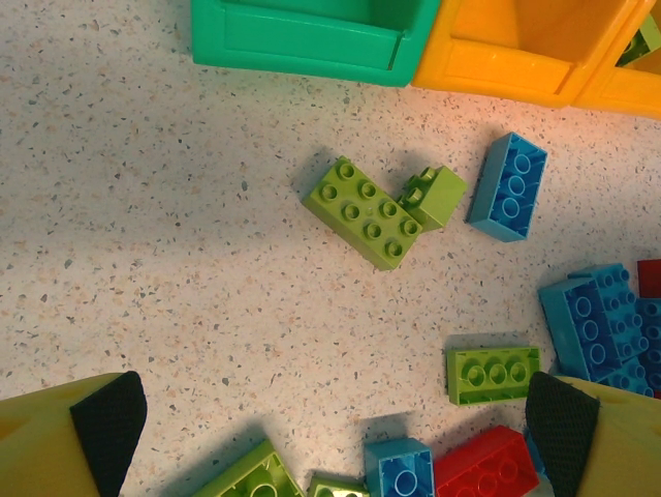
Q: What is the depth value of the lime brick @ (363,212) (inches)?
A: approximately 8.8 in
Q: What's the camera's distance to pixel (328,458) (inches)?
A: approximately 8.7 in
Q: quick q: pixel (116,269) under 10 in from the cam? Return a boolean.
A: true
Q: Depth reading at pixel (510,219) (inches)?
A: approximately 9.9 in
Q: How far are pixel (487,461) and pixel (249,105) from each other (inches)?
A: approximately 9.7 in
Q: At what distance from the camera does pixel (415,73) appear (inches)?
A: approximately 9.1 in
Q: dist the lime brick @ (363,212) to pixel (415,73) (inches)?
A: approximately 3.4 in
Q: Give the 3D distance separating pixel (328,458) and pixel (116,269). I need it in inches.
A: approximately 5.9 in
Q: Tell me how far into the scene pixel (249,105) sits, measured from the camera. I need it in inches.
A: approximately 9.1 in
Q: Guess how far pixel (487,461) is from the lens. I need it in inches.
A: approximately 9.1 in
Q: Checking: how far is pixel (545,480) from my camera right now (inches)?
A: approximately 10.2 in
